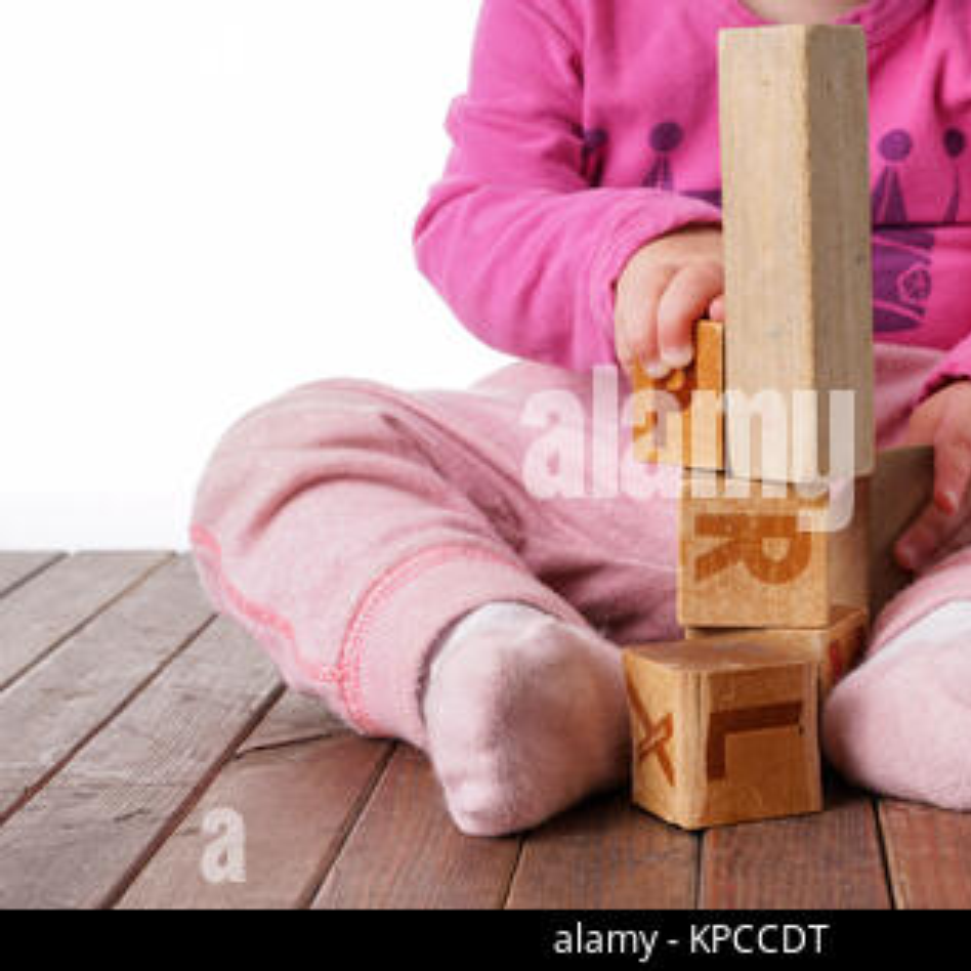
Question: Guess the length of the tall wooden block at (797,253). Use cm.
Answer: around 11.8cm

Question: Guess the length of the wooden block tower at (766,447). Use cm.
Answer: around 21.0cm

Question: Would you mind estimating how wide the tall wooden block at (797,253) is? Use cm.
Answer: around 3.7cm

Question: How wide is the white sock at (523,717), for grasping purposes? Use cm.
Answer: around 5.8cm

